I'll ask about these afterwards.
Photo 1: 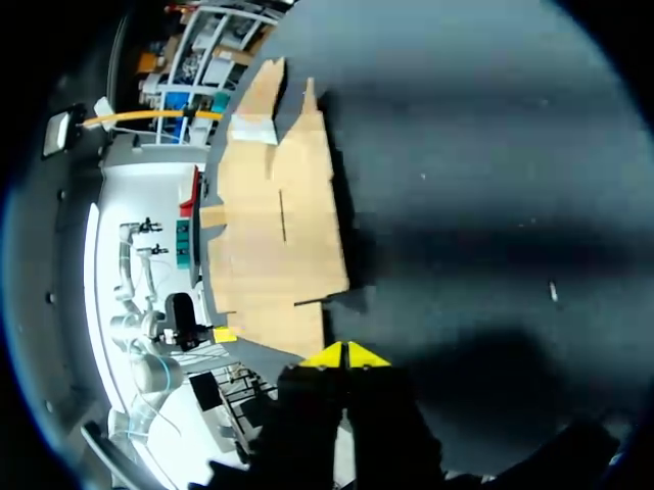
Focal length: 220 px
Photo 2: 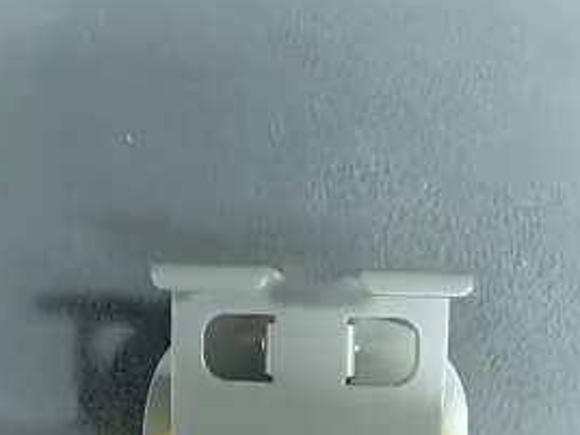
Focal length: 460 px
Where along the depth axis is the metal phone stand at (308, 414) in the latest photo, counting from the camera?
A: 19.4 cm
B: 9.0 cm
B: 9.0 cm
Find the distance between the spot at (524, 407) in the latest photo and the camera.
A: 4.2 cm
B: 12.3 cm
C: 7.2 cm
B: 12.3 cm
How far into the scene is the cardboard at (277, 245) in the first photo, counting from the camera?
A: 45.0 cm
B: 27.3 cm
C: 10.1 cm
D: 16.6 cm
D: 16.6 cm
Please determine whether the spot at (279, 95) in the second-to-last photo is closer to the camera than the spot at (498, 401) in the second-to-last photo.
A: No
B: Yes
A: No
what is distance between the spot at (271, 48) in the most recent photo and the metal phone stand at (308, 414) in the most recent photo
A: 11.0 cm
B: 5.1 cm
A: 11.0 cm
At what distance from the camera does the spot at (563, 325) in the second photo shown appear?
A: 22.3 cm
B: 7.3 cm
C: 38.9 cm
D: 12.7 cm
D: 12.7 cm
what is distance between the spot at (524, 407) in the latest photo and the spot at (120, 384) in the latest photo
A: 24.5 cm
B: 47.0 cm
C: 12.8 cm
C: 12.8 cm
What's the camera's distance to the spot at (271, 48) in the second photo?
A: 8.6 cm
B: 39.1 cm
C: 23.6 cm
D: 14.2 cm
D: 14.2 cm
